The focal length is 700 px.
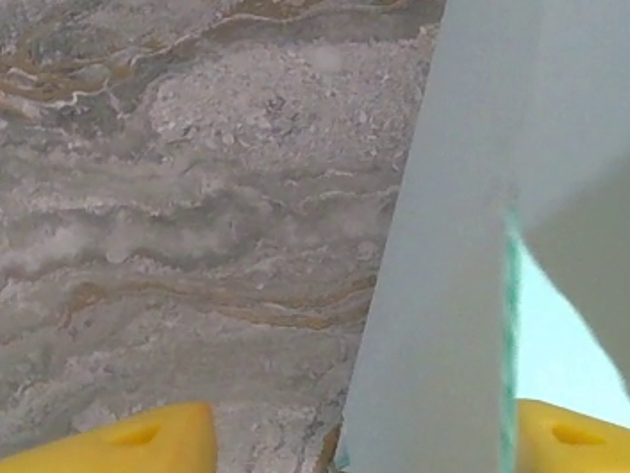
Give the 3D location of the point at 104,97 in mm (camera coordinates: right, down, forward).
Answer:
(-69, -46, 230)

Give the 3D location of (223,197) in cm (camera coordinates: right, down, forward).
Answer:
(-2.8, -1.2, 21.9)

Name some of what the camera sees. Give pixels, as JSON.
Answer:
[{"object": "upright box wall", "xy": [432, 340]}]

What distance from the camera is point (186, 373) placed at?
197 mm

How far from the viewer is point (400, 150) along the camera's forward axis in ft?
0.761

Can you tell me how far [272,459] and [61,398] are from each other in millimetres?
58

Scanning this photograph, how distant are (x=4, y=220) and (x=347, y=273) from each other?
0.103 meters

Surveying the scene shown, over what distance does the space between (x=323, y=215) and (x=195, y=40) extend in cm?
8.0

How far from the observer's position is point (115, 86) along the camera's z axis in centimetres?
23.2

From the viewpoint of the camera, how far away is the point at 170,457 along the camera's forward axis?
0.078m

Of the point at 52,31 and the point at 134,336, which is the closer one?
the point at 134,336

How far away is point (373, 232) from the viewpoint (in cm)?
21.9

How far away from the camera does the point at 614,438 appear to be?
0.078 meters

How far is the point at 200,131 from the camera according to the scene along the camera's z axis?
22.8 cm

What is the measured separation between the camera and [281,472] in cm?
18.8

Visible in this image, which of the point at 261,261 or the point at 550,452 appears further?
the point at 261,261
